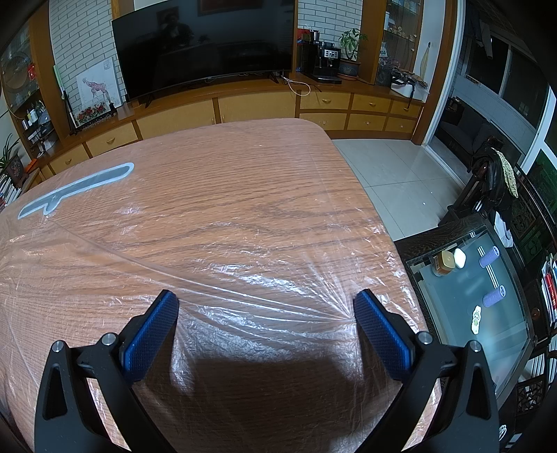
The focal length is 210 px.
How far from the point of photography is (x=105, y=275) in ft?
0.388

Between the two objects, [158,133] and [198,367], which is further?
[158,133]

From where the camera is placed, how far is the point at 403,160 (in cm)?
156.0

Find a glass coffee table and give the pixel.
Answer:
(487, 296)

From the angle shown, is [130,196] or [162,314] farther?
[130,196]

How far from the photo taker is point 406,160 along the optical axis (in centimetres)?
156.7

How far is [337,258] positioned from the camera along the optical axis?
5.03 inches

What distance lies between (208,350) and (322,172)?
0.159 metres

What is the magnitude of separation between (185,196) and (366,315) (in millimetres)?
150

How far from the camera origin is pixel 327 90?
1.283 m

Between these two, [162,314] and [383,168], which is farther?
[383,168]

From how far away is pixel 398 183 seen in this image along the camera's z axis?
4.461 ft

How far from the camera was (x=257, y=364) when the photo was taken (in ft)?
0.305

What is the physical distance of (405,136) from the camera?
1746mm

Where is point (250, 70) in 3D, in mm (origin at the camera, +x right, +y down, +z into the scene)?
(-133, -1189, 1211)

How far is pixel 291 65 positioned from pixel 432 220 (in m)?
1.514

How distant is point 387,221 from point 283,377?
4.237ft

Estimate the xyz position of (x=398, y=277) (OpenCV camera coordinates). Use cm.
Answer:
(8.4, 2.8, 11.8)
